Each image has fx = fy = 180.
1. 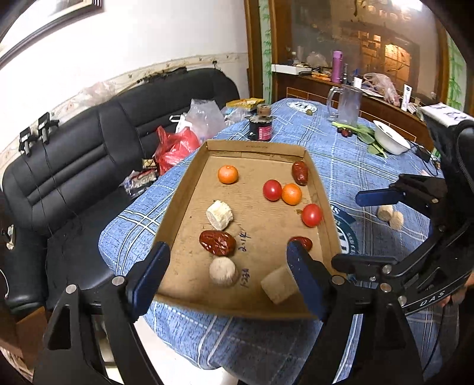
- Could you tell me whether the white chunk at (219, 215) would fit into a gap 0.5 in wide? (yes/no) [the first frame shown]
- No.
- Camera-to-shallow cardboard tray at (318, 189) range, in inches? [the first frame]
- Approximately 10 in.
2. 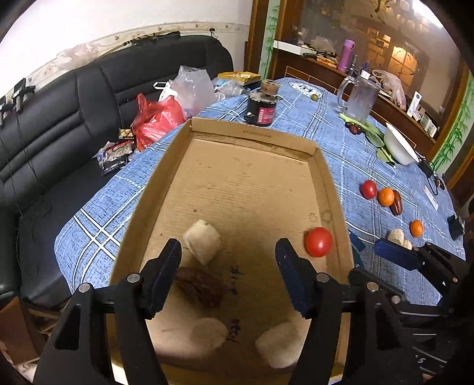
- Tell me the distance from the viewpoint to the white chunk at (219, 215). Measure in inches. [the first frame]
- Approximately 9 in.
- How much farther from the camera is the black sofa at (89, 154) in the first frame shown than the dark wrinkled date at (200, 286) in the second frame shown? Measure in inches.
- 25 in.
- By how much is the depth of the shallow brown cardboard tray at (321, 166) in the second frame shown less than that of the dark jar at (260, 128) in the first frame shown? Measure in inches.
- 6 in.
